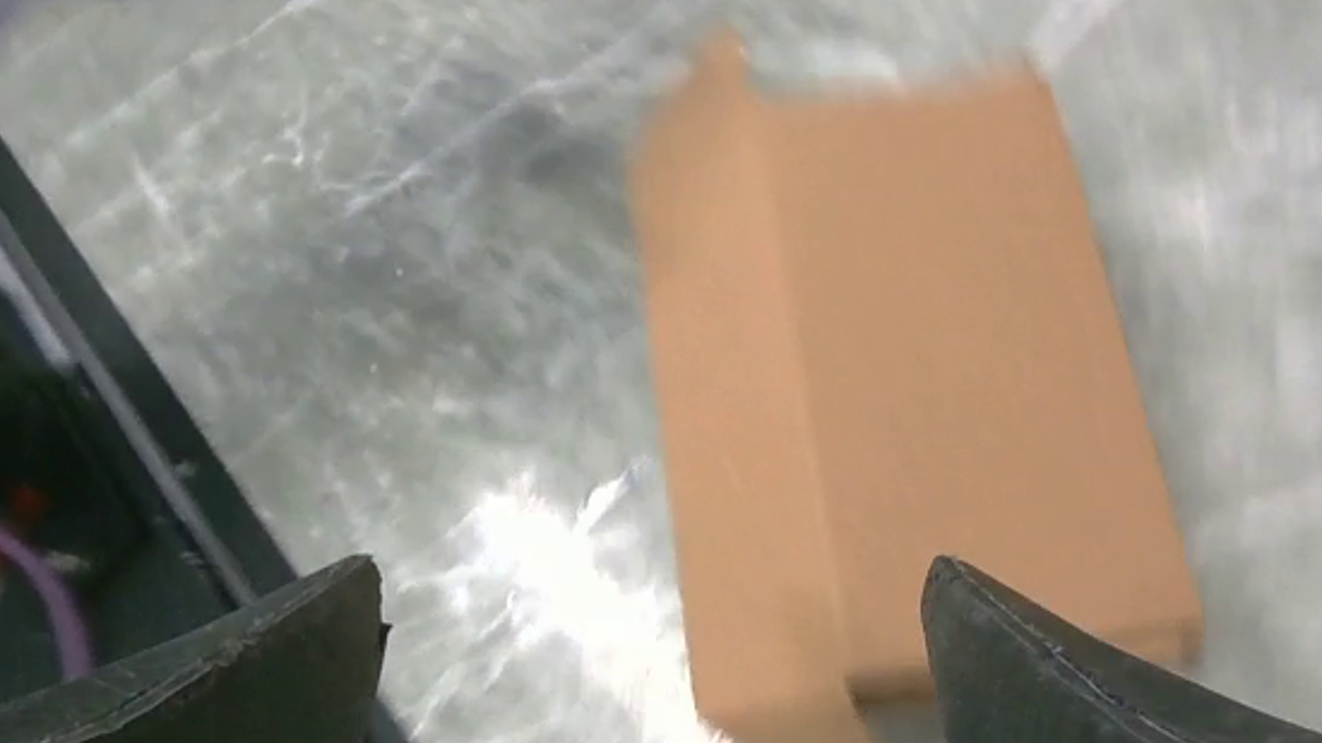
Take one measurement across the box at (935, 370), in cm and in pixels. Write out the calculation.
Actual span ≈ 13.2 cm
Opposite edges: (664, 447), (1118, 319)
Apparent span = √((1118 - 664)² + (447 - 319)²) = 472 px
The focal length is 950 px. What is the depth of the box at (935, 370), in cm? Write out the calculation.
Depth = focal length × actual span / apparent span = 950 × 13.2 / 472 = 26.6 cm
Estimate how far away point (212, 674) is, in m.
0.10
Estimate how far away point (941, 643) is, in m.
0.14
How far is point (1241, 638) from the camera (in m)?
0.28
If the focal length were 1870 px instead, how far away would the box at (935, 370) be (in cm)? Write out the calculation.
Depth = focal length × actual span / apparent span = 1870 × 13.2 / 472 = 52.3 cm
